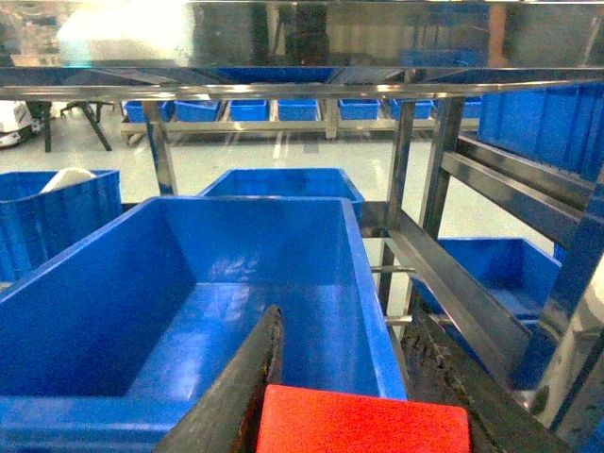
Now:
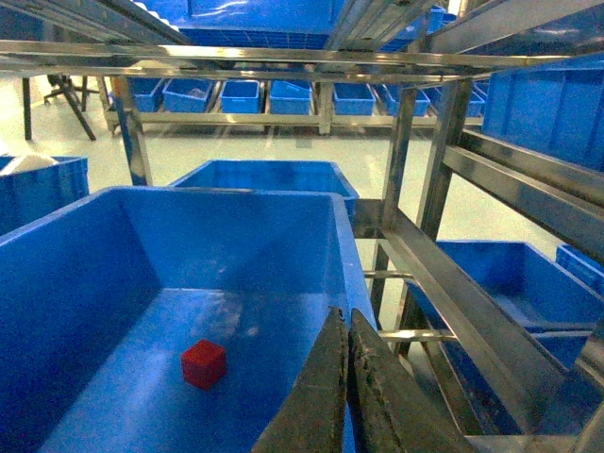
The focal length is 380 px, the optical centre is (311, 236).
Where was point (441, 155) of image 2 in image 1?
[439, 161]
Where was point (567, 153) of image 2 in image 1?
[550, 157]
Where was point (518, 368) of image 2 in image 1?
[502, 342]
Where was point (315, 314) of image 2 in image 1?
[330, 303]
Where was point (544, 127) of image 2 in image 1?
[530, 132]
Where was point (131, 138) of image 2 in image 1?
[158, 150]
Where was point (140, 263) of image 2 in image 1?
[177, 263]
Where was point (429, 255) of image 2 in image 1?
[431, 252]
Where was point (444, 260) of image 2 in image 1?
[445, 257]
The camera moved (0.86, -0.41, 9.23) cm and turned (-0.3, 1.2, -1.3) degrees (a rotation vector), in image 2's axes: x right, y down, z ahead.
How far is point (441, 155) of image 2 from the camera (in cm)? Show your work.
In image 1: (439, 161)
Lens distortion: small
With the camera's turn undone = (439, 161) rotated by (0.3, -1.2, 1.3) degrees = (432, 162)
Shift in x = 432 - 441 = -9 px, too small to triangulate
Depth: about 89.0 cm
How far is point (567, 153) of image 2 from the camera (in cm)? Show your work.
In image 1: (550, 157)
Lens distortion: small
With the camera's turn undone = (550, 157) rotated by (0.3, -1.2, 1.3) degrees = (541, 161)
Shift in x = 541 - 567 = -26 px
Pixels from centre = 541 - 311 = 230 px
Depth = (focal length * move right - pixels from centre * move ahead) / shift = (380 * 0.86 - 230 * 9.23) / (-26) = (326.8 - 2122.9) / (-26) = -1796.1 / (-26) = 69.1 cm
